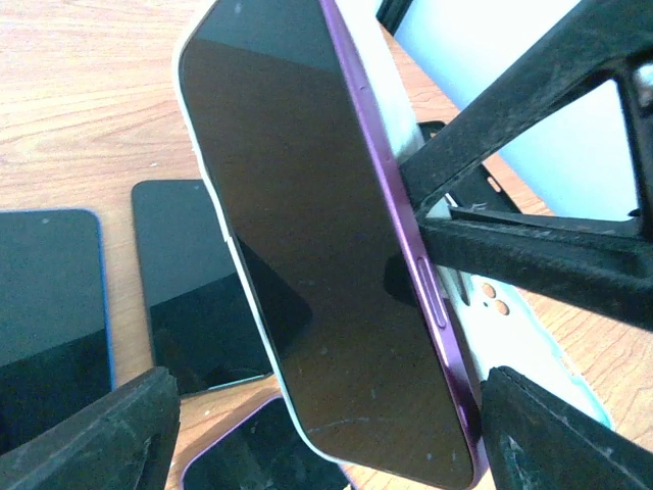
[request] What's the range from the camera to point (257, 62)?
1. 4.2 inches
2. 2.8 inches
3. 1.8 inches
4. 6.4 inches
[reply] 1
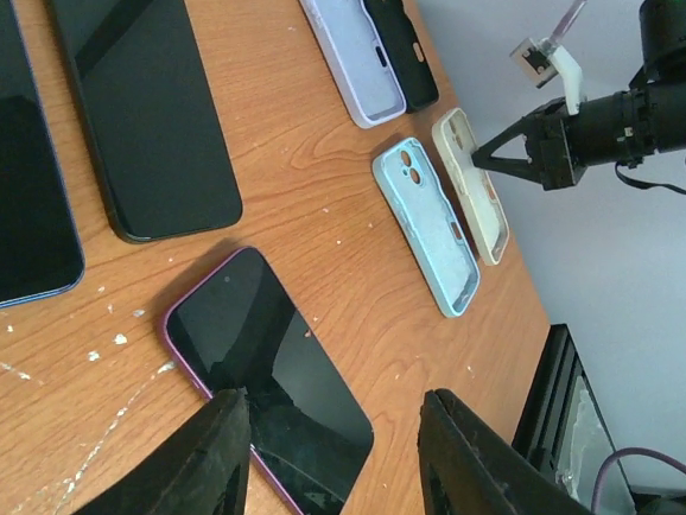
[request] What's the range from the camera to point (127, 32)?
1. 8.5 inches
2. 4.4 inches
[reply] 1
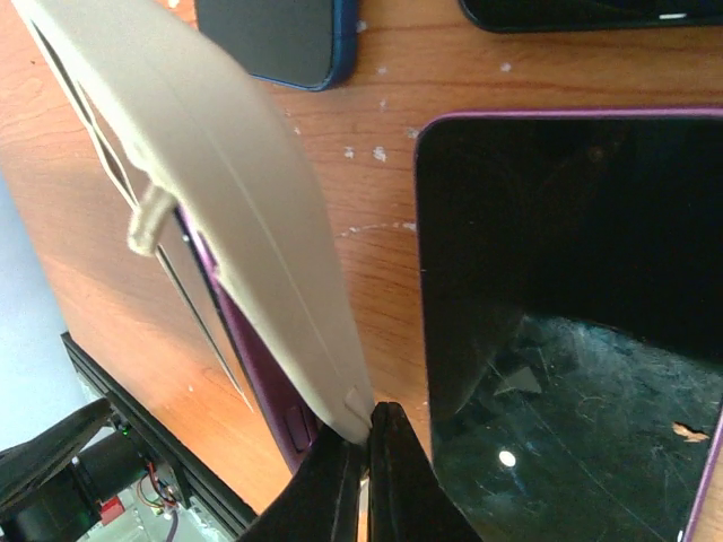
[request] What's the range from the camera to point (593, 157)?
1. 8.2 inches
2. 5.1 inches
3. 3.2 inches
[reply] 3
